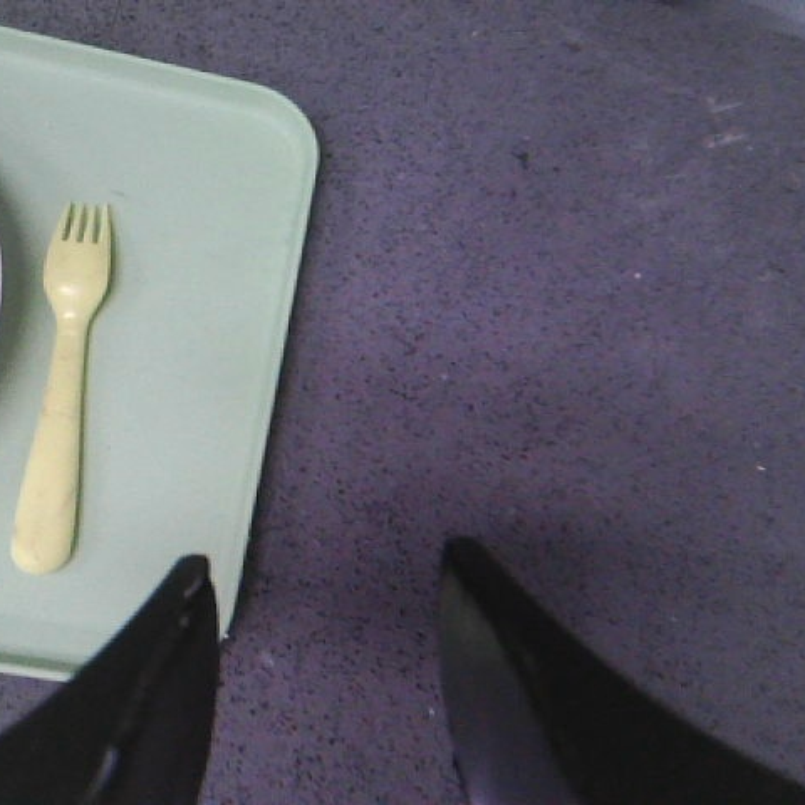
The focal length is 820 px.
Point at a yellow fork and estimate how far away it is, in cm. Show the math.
Position in the image: (77, 259)
Opposite edges: (41, 572), (84, 206)
Span in the image = sqrt((84 - 41)^2 + (572 - 206)^2) = 369 px
True span: about 15.5 cm
Depth = focal length * true span / span in the image = 820 * 15.5 / 369 = 34.4 cm
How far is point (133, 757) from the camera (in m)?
0.069
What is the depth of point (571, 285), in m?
0.388
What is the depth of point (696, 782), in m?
0.061
